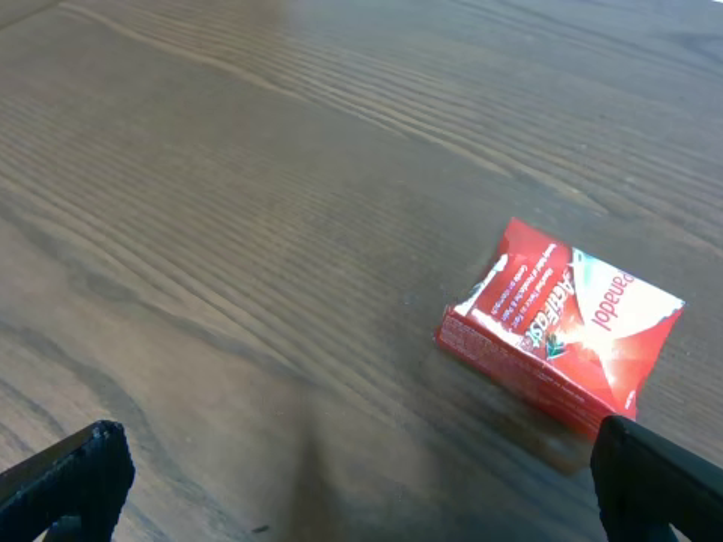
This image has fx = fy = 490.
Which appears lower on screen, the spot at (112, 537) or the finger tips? the spot at (112, 537)
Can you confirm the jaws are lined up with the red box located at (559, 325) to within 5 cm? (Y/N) N
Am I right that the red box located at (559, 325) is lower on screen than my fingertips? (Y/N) N
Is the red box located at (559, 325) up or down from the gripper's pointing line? down
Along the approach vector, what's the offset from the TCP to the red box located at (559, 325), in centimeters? 10.1 cm
